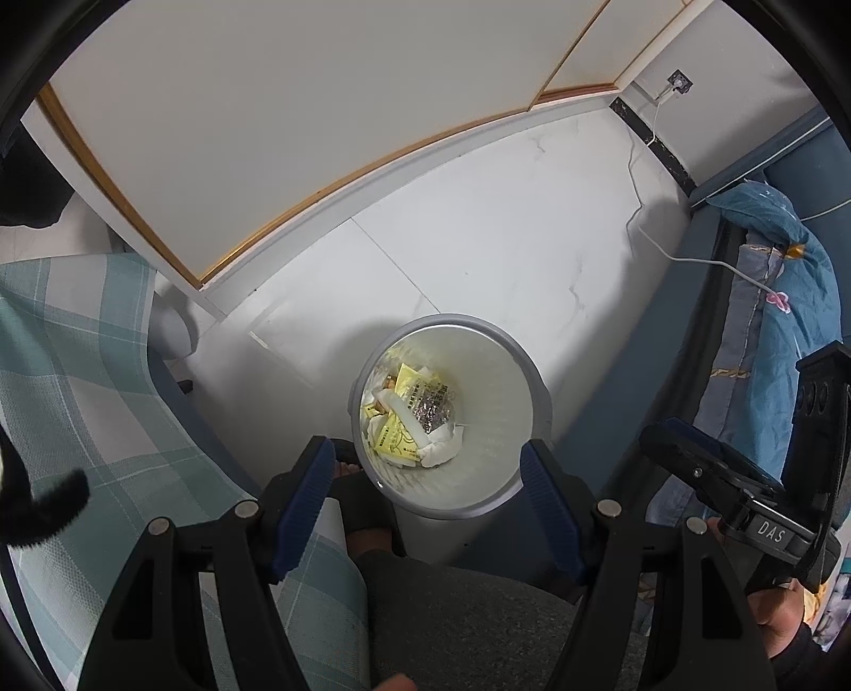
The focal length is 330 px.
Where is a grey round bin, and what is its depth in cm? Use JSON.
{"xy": [503, 406], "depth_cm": 39.2}
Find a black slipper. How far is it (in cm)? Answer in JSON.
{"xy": [365, 507], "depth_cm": 39.3}
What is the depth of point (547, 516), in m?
0.09
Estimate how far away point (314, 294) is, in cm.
50.0
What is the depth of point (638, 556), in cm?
5.5
